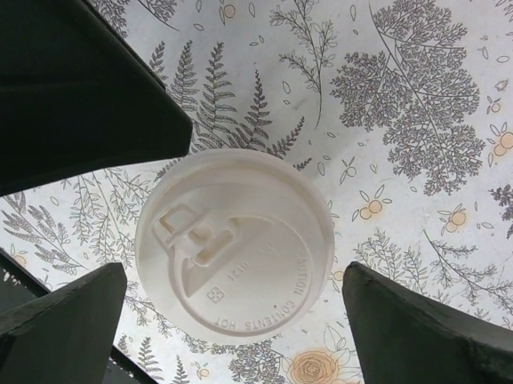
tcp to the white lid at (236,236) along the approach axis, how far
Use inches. 0.6
